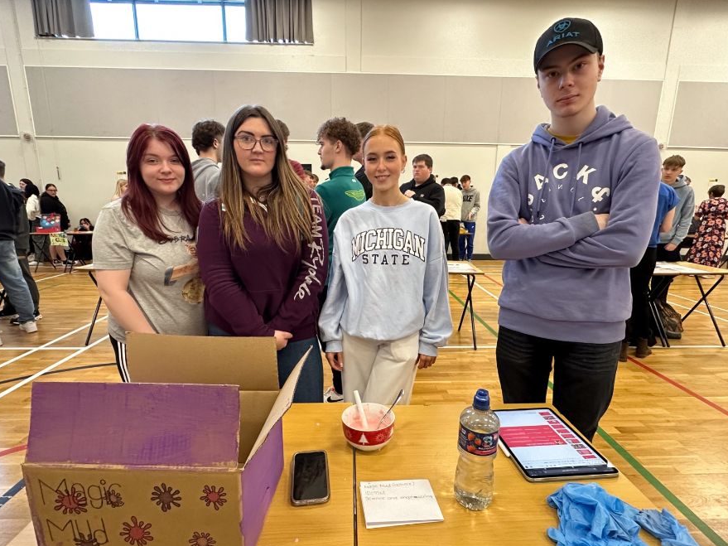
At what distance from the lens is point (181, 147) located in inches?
57.8

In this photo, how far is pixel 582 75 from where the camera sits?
1.16 meters

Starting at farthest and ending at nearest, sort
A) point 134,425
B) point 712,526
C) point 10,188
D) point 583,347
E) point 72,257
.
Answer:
point 72,257 > point 10,188 > point 712,526 > point 583,347 > point 134,425

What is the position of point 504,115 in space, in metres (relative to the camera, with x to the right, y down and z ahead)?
(2.91, -3.24, 8.23)

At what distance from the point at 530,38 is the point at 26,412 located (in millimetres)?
9508

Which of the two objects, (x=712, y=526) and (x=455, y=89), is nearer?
(x=712, y=526)

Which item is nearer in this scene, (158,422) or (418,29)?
(158,422)

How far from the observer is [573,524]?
2.41 ft

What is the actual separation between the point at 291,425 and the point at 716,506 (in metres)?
2.09

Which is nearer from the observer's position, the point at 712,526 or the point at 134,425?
the point at 134,425

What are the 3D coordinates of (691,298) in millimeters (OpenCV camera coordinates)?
(4649, 368, 5585)

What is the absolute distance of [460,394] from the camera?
112 inches

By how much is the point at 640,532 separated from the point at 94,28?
10.5m

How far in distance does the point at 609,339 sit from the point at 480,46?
331 inches

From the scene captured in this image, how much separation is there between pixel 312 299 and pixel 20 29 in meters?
10.0

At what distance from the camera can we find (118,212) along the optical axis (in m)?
1.40

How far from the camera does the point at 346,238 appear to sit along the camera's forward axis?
5.19 feet

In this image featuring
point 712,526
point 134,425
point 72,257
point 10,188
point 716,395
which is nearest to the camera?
point 134,425

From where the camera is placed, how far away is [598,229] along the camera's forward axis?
1160 millimetres

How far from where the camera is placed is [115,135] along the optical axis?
8.11 m

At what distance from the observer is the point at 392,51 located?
7.93m

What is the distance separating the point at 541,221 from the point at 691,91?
9860 mm

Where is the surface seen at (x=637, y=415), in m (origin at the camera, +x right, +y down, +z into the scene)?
(1.82, 0.95, 2.60)
